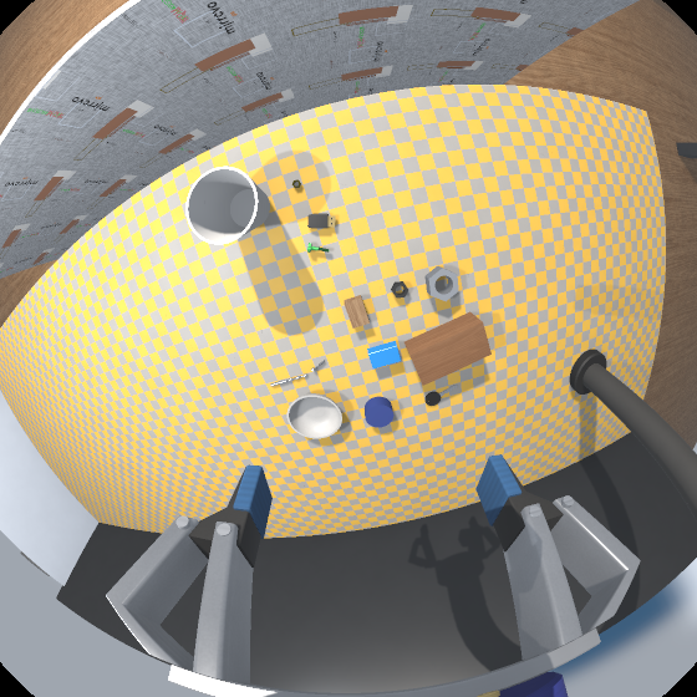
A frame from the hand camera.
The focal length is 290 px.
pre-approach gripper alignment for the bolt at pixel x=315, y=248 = left: 5.0 centimeters and up: 5.9 centimeters
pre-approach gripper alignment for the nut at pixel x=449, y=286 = right: 12.3 centimeters and up: 1.3 centimeters
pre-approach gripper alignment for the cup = left: 16.2 centimeters and up: 12.1 centimeters
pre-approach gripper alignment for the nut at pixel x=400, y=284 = right: 5.6 centimeters and up: 1.3 centimeters
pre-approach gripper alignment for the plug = left: 4.2 centimeters and up: 9.3 centimeters
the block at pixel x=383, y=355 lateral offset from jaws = right: 3.8 centimeters
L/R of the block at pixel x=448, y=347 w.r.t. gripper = right
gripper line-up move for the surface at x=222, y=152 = left: 17.2 centimeters and up: 19.7 centimeters
